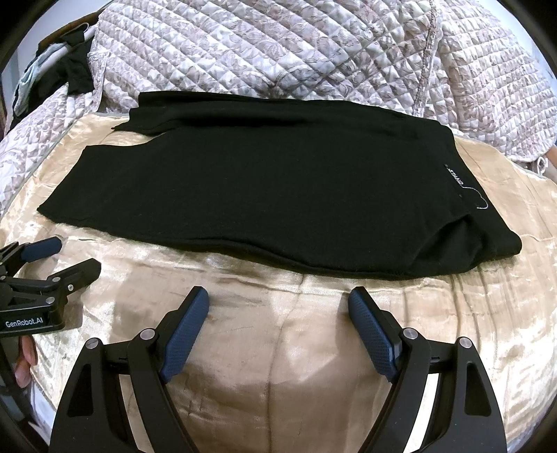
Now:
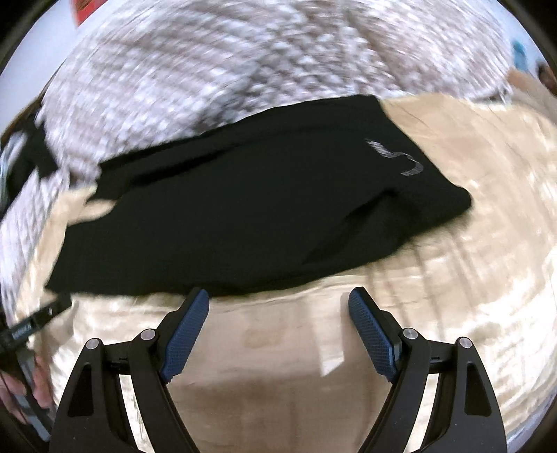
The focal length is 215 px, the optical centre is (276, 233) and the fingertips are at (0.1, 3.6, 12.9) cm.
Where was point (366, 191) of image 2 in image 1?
[453, 210]
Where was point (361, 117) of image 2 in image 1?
[438, 143]
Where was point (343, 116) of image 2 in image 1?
[422, 135]
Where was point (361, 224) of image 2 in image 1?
[445, 238]
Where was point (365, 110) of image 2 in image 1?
[442, 137]
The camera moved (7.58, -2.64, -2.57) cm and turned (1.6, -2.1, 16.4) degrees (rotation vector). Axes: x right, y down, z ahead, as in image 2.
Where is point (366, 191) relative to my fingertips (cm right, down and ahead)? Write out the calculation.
In image 1: (453, 210)
Lens distortion: too large to triangulate
Depth by eye: about 15.8 cm
Right of the camera: about 7.1 cm
Down from the camera: about -3.3 cm
Offset = (right, down, depth) - fingertips = (7.1, -3.3, 15.8) - (0.1, 3.6, 12.9) = (7.0, -6.9, 2.9) cm
Would closing now pinch that exact spot? no
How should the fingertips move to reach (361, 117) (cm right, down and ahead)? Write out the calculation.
In image 1: (438, 143)
Lens distortion: too large to triangulate
Depth by eye: about 22.7 cm
Right of the camera: about 10.7 cm
Down from the camera: about -14.6 cm
Offset = (right, down, depth) - fingertips = (10.7, -14.6, 22.7) - (0.1, 3.6, 12.9) = (10.6, -18.2, 9.8) cm
Would closing now pinch that exact spot? no
